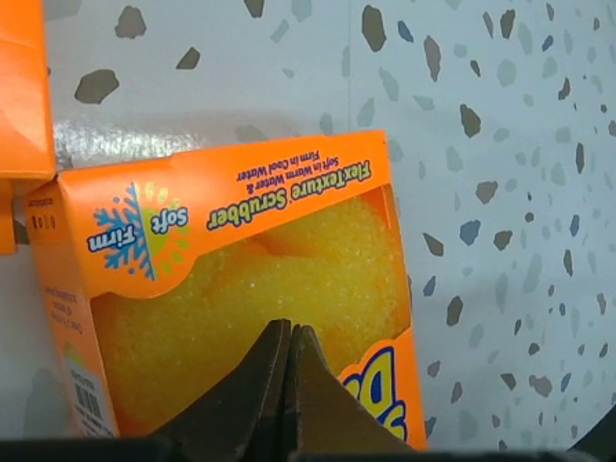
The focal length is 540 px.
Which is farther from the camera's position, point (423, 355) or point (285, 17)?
point (423, 355)

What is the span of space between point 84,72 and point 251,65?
0.191ft

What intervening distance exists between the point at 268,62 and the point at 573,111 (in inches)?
9.65

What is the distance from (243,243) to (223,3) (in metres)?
0.09

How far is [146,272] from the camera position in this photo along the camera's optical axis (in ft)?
0.41

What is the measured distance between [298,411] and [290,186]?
0.255 ft

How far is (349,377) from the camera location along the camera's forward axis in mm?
165

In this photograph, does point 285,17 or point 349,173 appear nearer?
point 349,173

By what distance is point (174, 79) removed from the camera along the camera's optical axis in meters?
0.17

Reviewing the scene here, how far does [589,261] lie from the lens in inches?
14.46

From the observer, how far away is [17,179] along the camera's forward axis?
0.11 m

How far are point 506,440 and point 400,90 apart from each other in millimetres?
206

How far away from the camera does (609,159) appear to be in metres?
0.39

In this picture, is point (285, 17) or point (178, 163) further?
point (285, 17)

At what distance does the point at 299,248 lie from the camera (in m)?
0.15

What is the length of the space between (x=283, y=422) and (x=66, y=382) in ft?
0.31

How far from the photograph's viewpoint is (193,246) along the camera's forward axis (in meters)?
0.13

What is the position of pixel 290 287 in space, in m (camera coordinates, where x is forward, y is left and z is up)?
(0.151, 0.005, -0.016)

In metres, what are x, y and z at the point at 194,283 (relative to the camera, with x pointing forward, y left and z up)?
(0.132, 0.028, -0.013)

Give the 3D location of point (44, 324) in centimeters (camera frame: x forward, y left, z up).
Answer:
(14.9, 7.3, -2.6)

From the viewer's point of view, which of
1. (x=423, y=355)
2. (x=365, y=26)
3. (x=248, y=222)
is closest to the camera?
(x=248, y=222)

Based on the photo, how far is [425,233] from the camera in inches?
9.96

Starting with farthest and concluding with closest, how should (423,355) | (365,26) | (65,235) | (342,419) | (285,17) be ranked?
(423,355)
(365,26)
(285,17)
(65,235)
(342,419)
